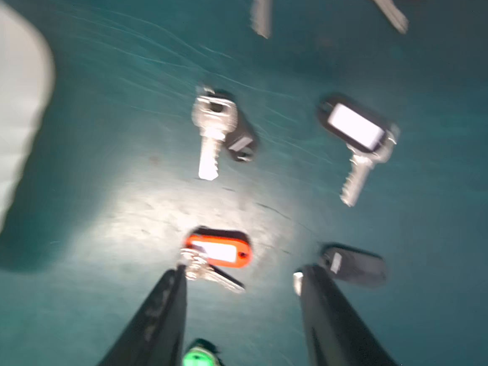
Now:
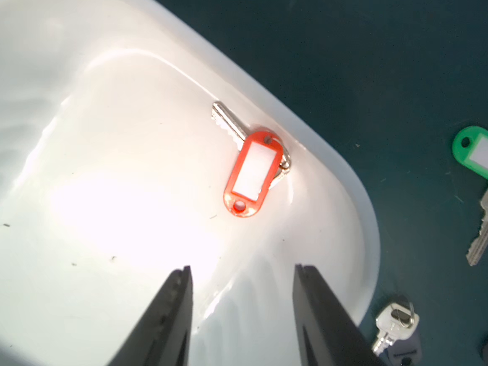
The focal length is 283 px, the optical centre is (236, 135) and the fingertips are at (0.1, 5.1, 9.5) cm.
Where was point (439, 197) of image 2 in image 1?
out of view
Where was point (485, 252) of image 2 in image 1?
[273, 19]
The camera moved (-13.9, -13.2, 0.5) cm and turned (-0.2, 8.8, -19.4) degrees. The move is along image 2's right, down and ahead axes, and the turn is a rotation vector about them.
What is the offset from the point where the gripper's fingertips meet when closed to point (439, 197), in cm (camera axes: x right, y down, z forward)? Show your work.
In image 1: out of view, so can't triangulate
Estimated depth ≈ 17.0 cm
Right of the camera ≈ 12.2 cm
Down from the camera ≈ 3.5 cm
From the fingertips = (right, down, depth) - fingertips = (12.2, 3.5, 17.0) - (0.1, 5.1, 9.5) = (12.1, -1.6, 7.5) cm
Is that point where the fingertips would close? no
